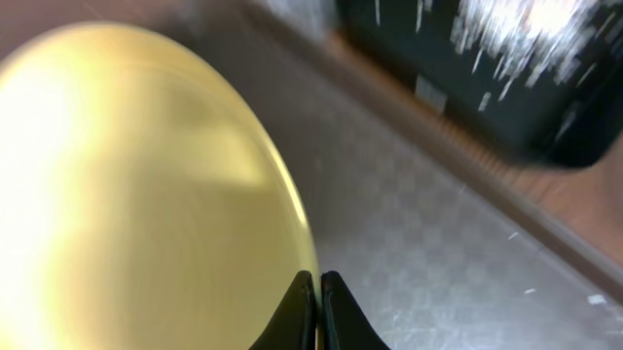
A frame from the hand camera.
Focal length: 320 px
Question: Looking at this photo, what's the depth of the point at (165,269)?
Answer: approximately 112 mm

Question: Judging by depth only, is the point at (97,224) nearer to the viewer than the point at (458,218)? Return a boolean.
Answer: true

Question: Determine whether the point at (285,192) or the point at (406,256) is closer to the camera.
Answer: the point at (285,192)

Question: how far away is the point at (563,295) from the camera in this shot
Answer: approximately 201 mm

Question: Looking at this photo, what's the depth of the point at (306,62)?
Answer: approximately 239 mm

